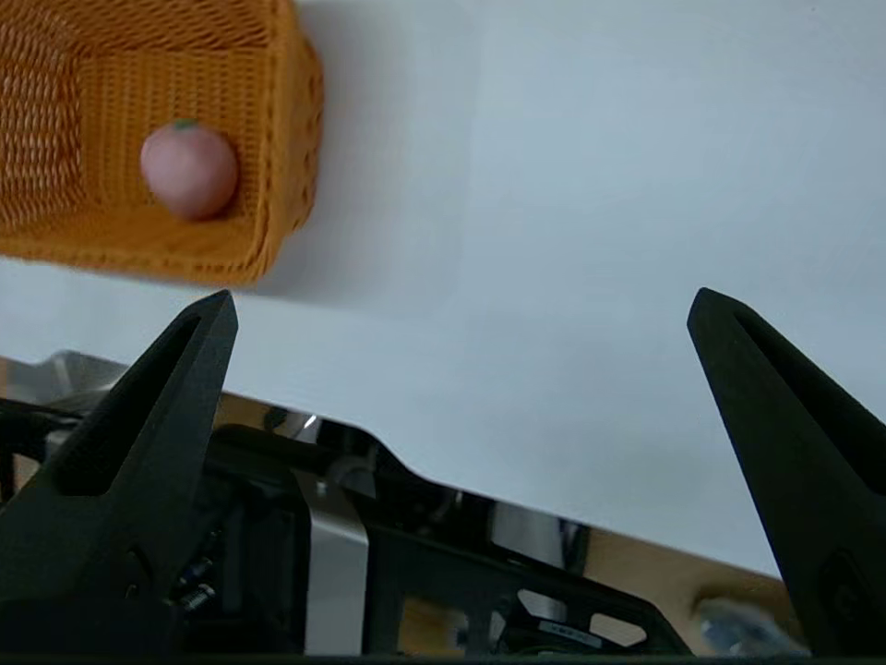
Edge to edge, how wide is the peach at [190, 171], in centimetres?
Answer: 6.8 cm
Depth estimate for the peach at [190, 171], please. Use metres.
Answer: 0.421 m
